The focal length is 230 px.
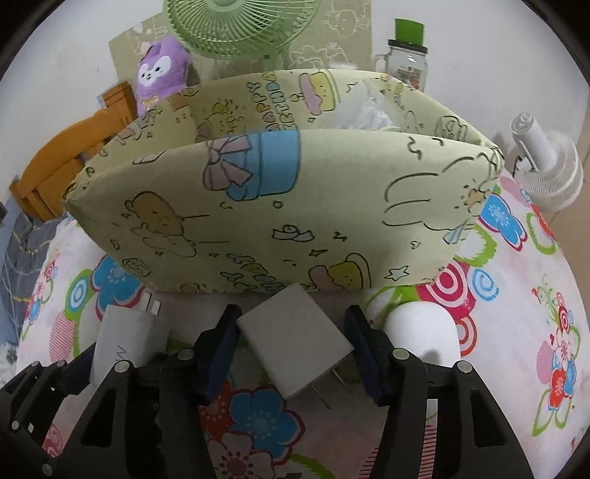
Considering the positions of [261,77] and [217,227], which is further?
[261,77]

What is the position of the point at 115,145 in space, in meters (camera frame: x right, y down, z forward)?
(-0.107, -0.065, 0.094)

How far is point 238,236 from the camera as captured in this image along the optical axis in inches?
3.30

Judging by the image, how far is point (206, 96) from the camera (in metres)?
0.157

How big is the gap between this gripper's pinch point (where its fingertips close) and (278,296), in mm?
24

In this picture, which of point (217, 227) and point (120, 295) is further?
point (120, 295)

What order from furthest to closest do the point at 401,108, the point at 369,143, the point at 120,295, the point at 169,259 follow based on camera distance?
1. the point at 120,295
2. the point at 401,108
3. the point at 169,259
4. the point at 369,143

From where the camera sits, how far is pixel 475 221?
0.081 meters

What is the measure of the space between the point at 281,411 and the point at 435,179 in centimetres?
12.5

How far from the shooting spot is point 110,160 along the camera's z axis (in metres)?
0.090

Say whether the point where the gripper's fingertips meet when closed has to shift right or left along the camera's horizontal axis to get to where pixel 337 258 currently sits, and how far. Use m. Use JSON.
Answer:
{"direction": "right", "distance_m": 0.018}

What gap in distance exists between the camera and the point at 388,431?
0.044m

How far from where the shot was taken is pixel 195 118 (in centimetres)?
17.4

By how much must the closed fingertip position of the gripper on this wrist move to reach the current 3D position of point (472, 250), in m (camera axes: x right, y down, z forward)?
(0.145, -0.038, 0.014)

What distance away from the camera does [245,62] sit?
1.149 ft

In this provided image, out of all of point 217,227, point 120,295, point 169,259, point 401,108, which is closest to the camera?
point 217,227

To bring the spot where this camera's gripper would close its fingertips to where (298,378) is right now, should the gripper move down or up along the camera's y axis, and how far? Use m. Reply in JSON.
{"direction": "down", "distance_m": 0.018}

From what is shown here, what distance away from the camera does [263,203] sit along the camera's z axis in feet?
0.231

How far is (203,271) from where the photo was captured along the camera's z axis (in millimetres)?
108

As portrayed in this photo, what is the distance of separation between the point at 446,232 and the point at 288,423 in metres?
0.120

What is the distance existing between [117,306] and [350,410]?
0.495 ft

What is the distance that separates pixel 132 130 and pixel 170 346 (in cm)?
14.5

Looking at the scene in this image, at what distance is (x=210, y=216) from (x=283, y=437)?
111mm

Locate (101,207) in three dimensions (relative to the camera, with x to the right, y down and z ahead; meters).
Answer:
(-0.077, -0.018, 0.066)

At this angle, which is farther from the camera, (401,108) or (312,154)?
(401,108)

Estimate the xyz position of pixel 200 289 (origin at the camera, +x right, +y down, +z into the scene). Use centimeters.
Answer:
(-5.6, 2.3, 12.9)

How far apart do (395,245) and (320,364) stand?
0.201ft
